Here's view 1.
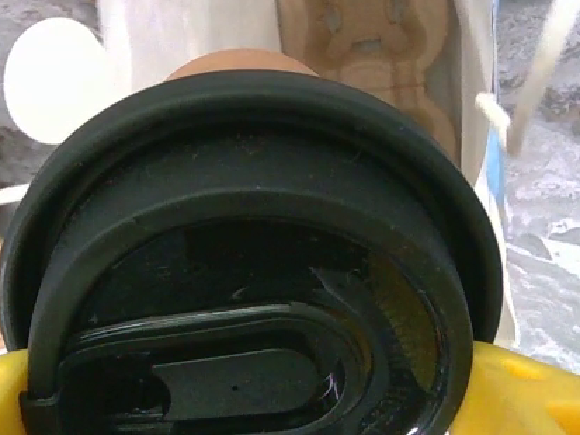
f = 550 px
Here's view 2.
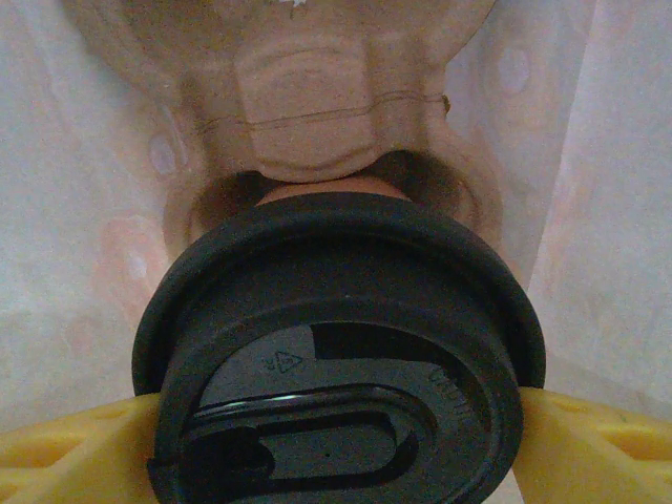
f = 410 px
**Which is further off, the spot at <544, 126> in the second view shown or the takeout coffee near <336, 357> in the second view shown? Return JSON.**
{"answer": "spot at <544, 126> in the second view shown"}

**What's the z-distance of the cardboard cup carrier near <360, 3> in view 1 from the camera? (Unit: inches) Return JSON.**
{"answer_in": 14.6}

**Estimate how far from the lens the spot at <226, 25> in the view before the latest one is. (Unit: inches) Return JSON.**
{"answer_in": 11.1}

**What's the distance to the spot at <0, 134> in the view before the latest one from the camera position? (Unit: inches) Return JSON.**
{"answer_in": 19.9}

